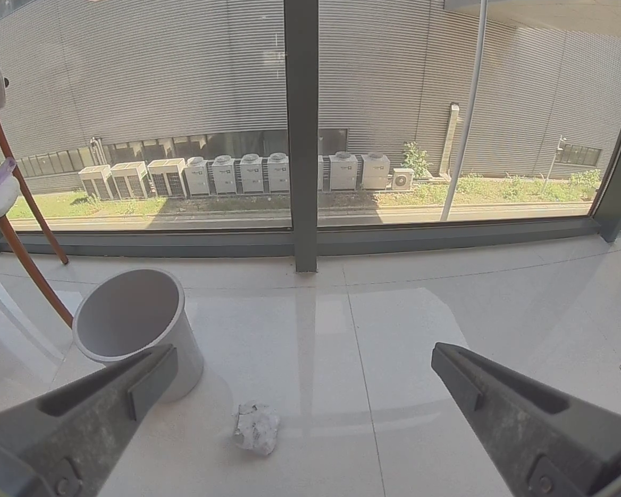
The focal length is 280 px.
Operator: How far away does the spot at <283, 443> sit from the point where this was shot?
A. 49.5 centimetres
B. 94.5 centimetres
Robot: A
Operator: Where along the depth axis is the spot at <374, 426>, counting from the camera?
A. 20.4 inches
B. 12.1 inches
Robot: A
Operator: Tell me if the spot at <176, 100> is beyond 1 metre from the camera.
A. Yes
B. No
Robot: B
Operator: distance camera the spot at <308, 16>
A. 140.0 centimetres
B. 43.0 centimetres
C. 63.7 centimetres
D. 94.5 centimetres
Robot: B
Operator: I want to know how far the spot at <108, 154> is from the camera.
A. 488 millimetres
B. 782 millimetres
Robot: B
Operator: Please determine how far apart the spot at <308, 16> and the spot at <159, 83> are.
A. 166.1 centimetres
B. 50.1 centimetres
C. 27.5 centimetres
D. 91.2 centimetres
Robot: B
